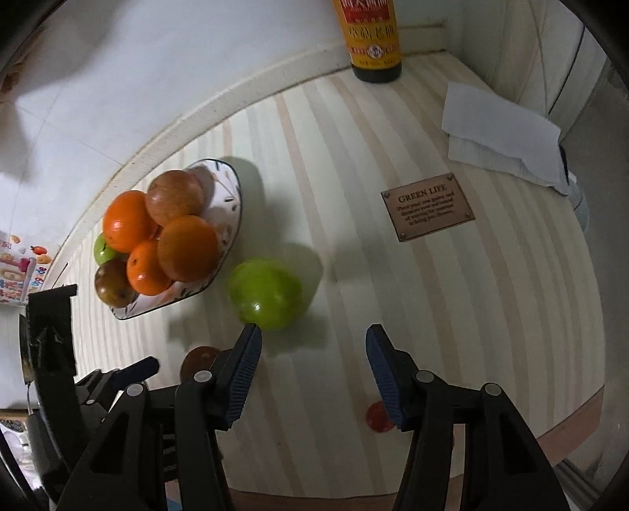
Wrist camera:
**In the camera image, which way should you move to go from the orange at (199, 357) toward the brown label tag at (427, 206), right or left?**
Right.

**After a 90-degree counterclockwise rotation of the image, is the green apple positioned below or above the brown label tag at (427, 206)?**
Below.

